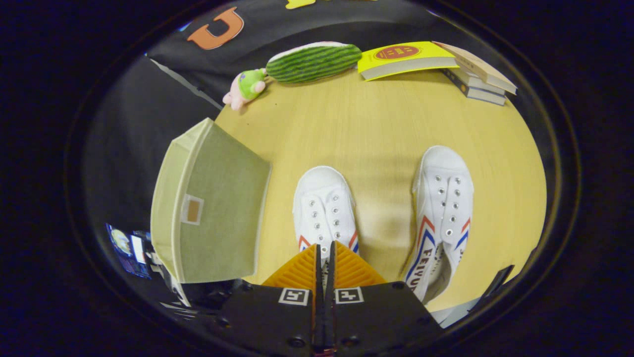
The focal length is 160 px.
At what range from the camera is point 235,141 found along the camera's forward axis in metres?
0.22

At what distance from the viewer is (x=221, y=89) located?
0.65 m

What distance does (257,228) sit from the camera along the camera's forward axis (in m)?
0.27

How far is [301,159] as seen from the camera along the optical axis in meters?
0.30

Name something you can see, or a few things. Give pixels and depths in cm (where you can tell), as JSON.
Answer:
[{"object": "yellow book", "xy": [406, 58]}, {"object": "pale green fabric storage box", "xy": [213, 213], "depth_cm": 17.9}, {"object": "wooden table", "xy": [376, 129], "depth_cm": 26.9}, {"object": "green striped plush cushion", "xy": [314, 62], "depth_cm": 30.8}]

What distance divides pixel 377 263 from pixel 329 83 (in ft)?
1.65

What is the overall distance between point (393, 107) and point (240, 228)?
38.8 centimetres

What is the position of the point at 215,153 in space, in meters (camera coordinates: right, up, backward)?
(-0.149, 0.043, -0.184)

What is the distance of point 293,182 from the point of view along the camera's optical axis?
0.28 m

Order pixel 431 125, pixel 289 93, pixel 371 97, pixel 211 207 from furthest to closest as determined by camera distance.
pixel 289 93 > pixel 371 97 > pixel 431 125 > pixel 211 207

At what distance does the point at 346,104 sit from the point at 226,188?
12.23 inches

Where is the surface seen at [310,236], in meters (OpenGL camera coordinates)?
(-0.015, -0.084, -0.195)

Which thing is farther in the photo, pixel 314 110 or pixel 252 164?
pixel 314 110

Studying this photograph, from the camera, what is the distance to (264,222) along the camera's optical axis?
27.9cm

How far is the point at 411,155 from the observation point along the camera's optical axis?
22.8 centimetres

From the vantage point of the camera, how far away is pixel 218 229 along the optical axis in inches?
7.27

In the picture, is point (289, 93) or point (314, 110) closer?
point (314, 110)

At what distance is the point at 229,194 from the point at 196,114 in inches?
36.60
